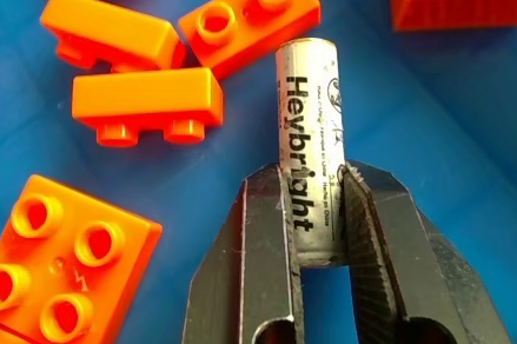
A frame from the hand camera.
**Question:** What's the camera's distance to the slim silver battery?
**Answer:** 9.1 cm

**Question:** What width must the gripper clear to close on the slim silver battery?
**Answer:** 1.3 cm

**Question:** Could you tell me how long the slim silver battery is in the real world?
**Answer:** 4.5 cm

